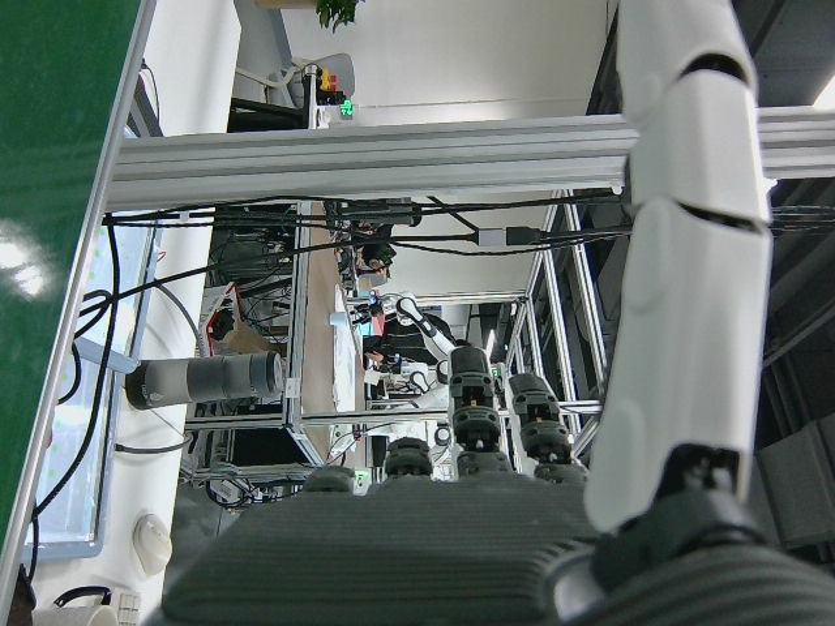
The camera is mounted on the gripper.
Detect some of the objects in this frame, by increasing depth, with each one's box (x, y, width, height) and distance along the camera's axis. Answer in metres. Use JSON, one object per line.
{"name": "green board", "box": [0, 0, 141, 539], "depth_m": 0.309}
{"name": "gray tumbler", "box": [125, 352, 158, 58], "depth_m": 0.950}
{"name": "white computer mouse", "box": [133, 514, 39, 61], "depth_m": 0.962}

